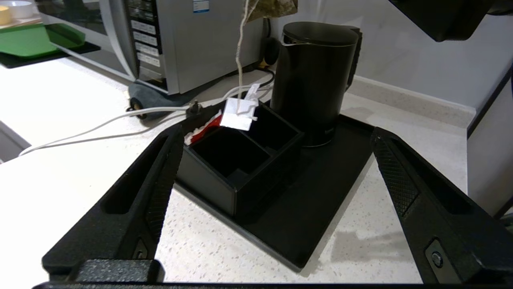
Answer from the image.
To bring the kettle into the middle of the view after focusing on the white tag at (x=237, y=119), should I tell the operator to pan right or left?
Right
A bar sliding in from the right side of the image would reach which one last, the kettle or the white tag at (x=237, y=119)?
The white tag
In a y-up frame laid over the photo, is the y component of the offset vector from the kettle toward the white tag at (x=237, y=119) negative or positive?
Negative
